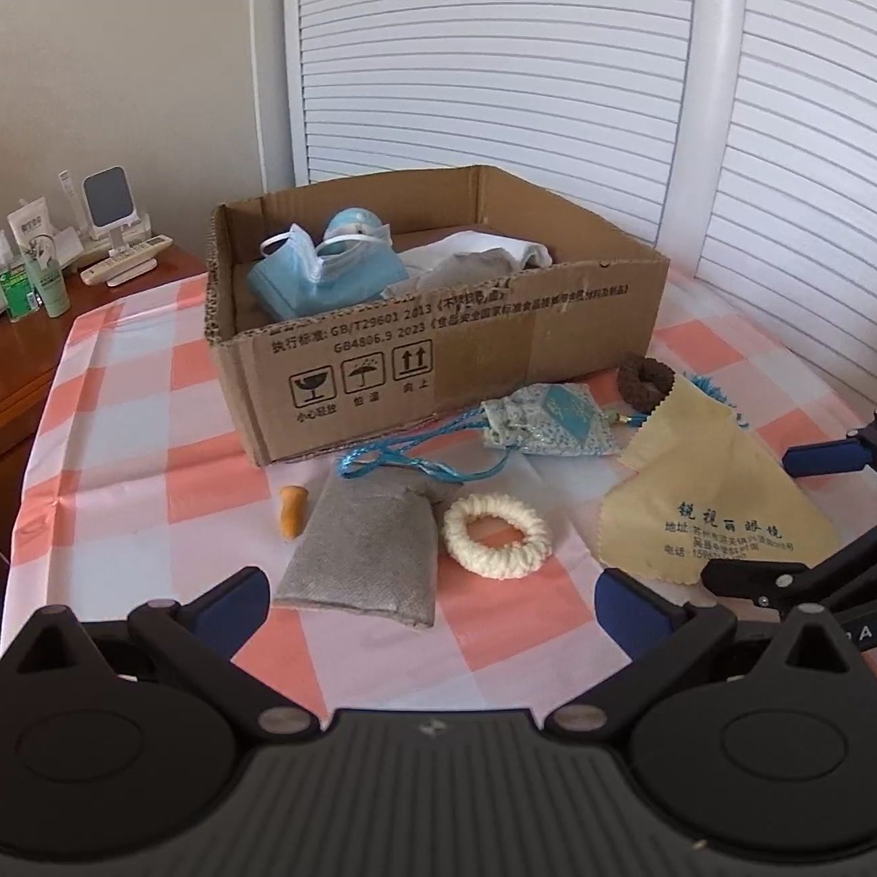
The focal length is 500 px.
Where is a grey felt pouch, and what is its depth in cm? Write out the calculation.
Position in the image: (364, 555)
Edge pixels: (303, 531), (437, 552)
Size in pixels = √((437 − 303)² + (552 − 531)²) = 136 px
Real size ≈ 5.6 cm
Depth = focal length × real size / size in pixels = 500 × 5.6 / 136 = 20.6 cm
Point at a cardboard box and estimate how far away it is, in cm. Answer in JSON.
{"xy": [334, 378], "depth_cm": 22.0}
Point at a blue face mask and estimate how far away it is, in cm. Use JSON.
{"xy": [301, 278], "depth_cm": 27.6}
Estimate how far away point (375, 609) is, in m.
0.179
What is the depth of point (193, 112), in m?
0.678
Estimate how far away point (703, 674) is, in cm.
7.2
